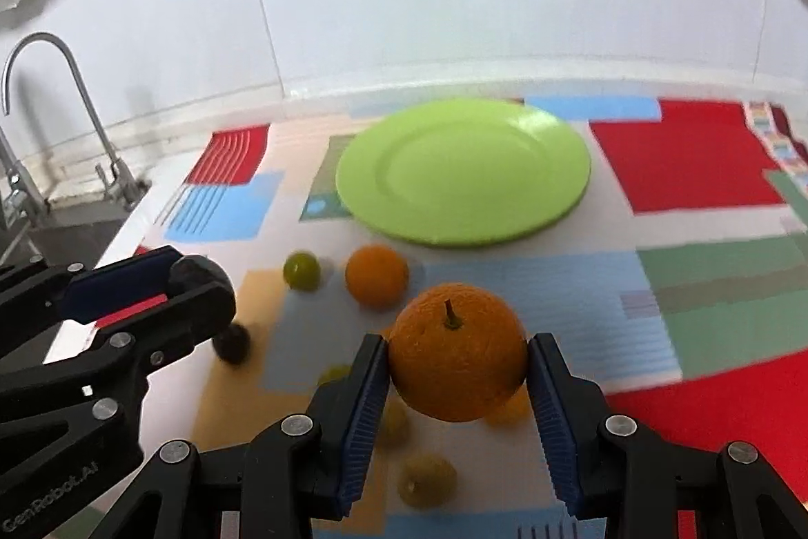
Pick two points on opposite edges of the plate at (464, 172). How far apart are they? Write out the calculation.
Physical span ≈ 21.5 cm
Opposite edges: (335, 172), (590, 172)
Span in pixels = 590 - 335 = 255 px
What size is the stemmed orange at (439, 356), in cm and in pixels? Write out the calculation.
Physical span ≈ 3.6 cm
Opposite edges: (391, 367), (525, 337)
Span in pixels = sqrt((525 - 391)^2 + (367 - 337)^2) = 137 px
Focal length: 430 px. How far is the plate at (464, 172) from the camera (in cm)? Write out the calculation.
Depth = focal length * physical span / span in pixels = 430 * 21.5 / 255 = 36.3 cm
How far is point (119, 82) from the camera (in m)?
0.407
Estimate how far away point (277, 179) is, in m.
0.391
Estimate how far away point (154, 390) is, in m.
0.218
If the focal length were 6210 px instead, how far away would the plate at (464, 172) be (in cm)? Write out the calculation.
Depth = focal length * physical span / span in pixels = 6210 * 21.5 / 255 = 523.6 cm
